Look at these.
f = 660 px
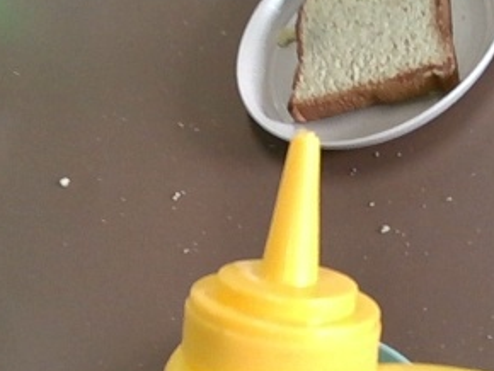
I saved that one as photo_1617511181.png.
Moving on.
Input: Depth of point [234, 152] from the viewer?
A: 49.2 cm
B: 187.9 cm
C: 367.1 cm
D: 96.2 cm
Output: A
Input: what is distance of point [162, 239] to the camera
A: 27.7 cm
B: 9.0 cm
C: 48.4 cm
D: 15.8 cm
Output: C
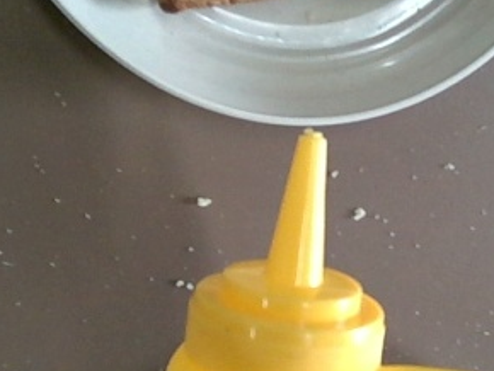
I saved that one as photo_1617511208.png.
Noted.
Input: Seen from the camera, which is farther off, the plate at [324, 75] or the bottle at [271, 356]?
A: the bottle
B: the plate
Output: B
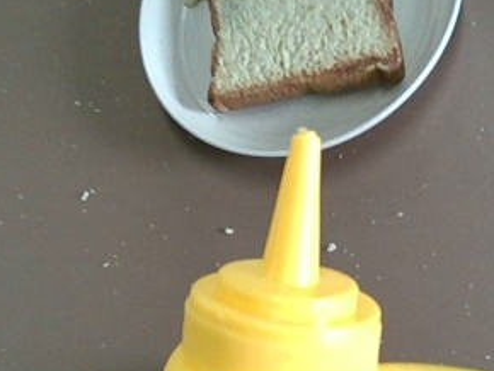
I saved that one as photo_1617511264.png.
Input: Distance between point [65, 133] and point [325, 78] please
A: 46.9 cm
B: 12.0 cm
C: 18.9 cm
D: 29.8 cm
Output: C
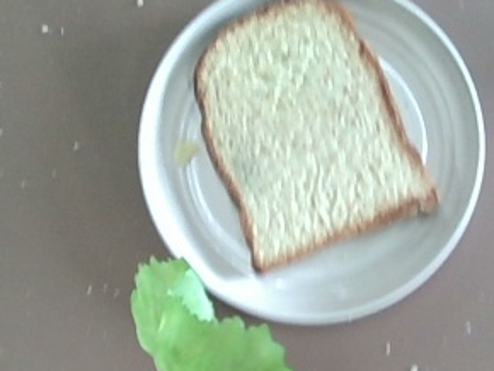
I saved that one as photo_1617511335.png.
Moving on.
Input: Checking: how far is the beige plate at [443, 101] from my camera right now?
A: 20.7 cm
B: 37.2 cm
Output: B
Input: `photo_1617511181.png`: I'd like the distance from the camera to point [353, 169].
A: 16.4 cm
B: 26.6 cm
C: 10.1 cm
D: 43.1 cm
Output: D
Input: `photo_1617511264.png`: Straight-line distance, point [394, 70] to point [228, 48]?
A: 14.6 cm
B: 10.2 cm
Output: B
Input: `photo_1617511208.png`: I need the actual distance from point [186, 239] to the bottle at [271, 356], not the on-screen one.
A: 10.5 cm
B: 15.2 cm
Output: B
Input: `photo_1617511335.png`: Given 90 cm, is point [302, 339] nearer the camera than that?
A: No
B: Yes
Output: B
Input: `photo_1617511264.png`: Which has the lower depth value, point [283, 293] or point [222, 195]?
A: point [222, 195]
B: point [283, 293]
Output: B
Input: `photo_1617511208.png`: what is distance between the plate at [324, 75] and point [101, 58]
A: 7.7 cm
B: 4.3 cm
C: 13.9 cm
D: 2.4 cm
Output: A
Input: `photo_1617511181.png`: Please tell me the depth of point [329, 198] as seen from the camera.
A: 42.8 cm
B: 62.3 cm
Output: A
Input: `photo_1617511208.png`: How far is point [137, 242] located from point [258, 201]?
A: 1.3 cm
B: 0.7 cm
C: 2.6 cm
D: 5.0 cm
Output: D
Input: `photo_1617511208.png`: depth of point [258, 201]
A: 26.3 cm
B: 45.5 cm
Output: A
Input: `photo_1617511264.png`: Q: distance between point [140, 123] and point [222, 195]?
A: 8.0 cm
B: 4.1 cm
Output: A
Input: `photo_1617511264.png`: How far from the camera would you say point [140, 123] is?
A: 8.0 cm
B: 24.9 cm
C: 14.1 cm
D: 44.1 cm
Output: D
